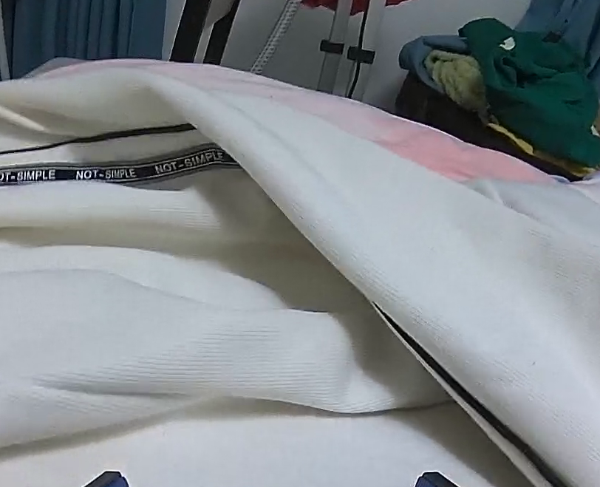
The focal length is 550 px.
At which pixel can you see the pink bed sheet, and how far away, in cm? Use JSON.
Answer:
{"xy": [424, 137], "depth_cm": 50.7}

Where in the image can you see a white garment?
(91, 315)

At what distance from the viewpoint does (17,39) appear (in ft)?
5.53

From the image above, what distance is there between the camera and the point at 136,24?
1678 millimetres

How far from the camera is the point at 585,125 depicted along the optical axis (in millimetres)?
1312

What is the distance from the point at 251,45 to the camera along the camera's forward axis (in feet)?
5.56

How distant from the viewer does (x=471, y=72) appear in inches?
53.95

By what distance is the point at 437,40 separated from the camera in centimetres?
148.8

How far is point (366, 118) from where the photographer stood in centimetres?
50.1

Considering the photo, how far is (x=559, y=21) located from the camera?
1.48 m

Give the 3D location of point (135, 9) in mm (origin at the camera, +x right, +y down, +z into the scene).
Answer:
(-518, -782, 1652)

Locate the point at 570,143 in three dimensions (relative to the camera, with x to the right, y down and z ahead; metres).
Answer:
(0.648, -0.263, 1.220)
